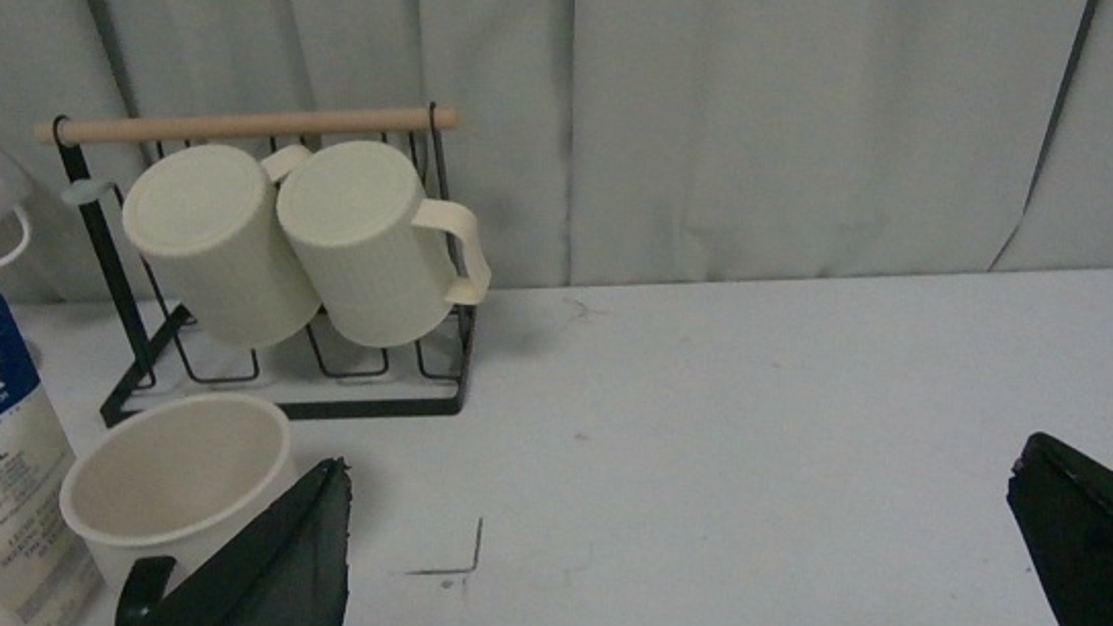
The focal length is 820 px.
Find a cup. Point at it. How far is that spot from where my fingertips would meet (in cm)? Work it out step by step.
Where the fingertips would meet: pixel (645, 464), depth ≈ 10.0 cm
Cup: pixel (179, 487), depth ≈ 40.1 cm
Forward = object depth - fingertip depth = 40.1 - 10.0 = 30.1 cm
Right of the fingertips ≈ -20.7 cm
Down from the fingertips ≈ 8.0 cm
Distance = sqrt(forward^2 + right^2 + down^2) = sqrt(30.1^2 + (-20.7)^2 + 8.0^2) = 37.4 cm
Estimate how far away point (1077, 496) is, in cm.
8.7
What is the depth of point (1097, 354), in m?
0.54
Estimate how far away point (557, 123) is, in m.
0.54
